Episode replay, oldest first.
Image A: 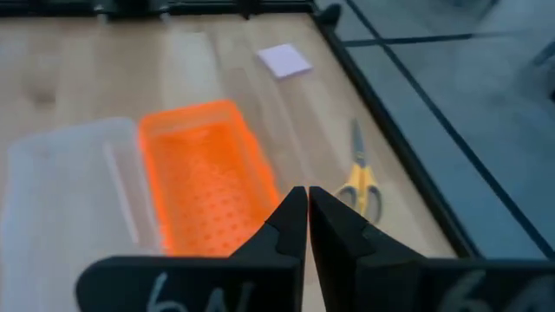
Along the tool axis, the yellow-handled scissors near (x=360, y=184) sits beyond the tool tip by 27 centimeters.
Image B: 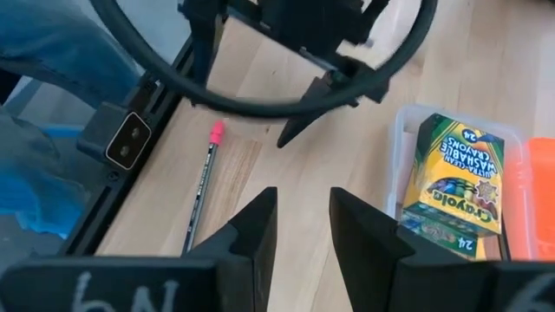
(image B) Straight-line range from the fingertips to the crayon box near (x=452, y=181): 20 centimeters.
